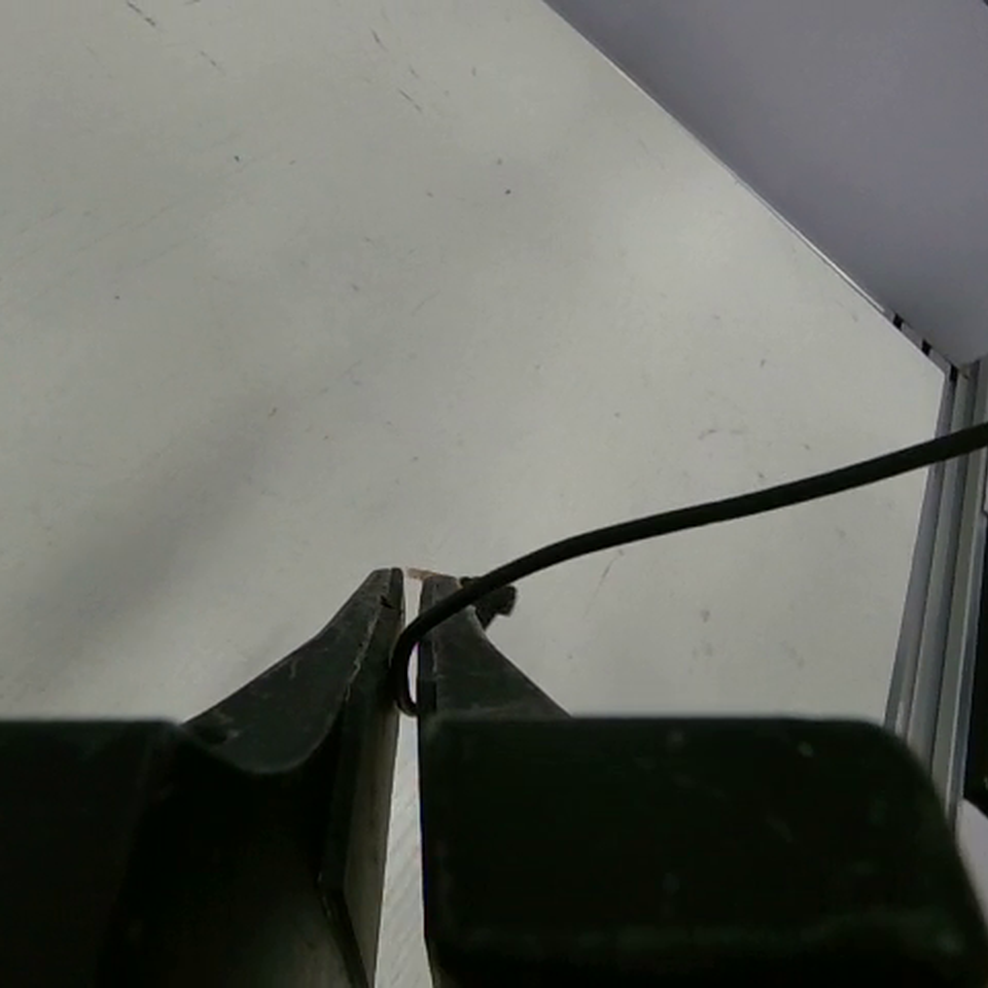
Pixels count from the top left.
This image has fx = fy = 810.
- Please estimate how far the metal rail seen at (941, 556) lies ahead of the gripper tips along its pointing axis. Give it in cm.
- 19.0cm.
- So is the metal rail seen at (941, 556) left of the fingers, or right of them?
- Right.
